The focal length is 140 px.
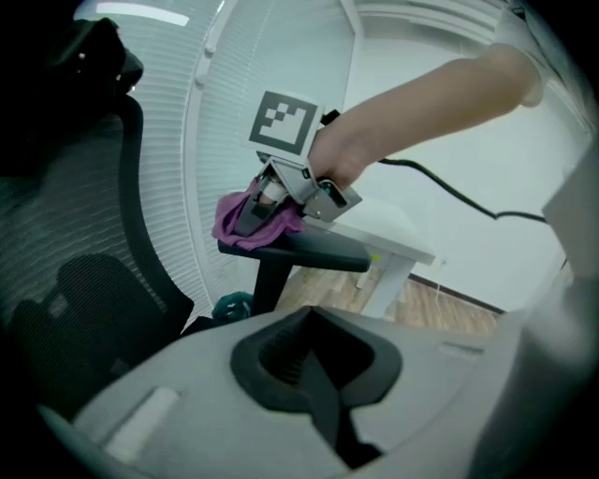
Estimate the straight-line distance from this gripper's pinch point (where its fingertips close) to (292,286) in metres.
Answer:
1.15

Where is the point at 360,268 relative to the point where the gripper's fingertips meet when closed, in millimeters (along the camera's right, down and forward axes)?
(74, -8, 87)

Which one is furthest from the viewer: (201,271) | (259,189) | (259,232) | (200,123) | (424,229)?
(424,229)

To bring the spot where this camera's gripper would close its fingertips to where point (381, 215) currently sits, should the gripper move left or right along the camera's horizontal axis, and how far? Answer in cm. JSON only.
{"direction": "right", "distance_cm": 24.1}

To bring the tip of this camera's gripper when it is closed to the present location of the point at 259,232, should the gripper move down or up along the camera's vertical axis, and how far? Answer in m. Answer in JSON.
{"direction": "up", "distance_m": 0.061}

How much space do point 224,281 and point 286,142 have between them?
646 mm

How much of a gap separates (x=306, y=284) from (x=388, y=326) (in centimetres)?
122.6

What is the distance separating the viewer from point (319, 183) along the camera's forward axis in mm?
148

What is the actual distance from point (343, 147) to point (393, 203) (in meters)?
1.19

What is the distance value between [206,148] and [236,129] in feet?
0.43

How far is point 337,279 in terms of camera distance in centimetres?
133.2

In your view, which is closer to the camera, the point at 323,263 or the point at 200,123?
the point at 323,263

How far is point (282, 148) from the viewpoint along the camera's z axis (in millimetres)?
119

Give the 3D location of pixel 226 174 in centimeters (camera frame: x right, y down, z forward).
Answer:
(-27.7, -22.3, 43.3)

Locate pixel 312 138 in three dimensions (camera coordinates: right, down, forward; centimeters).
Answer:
(0.6, -9.2, 11.5)

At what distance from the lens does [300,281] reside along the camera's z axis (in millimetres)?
1255

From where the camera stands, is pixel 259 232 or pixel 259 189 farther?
pixel 259 232

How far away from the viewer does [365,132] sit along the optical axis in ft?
0.35

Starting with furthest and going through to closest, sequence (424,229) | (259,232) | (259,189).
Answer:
(424,229) > (259,232) > (259,189)

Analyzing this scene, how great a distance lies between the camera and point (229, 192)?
1.546ft

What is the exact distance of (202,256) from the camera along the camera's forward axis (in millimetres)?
445

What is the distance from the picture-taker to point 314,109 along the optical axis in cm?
10.3

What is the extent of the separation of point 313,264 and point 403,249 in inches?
7.24

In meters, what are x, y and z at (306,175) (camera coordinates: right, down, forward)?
(0.001, -0.064, 0.137)

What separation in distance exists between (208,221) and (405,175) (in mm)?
1339

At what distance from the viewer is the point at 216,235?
176 mm

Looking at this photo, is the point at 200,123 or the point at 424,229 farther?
the point at 424,229
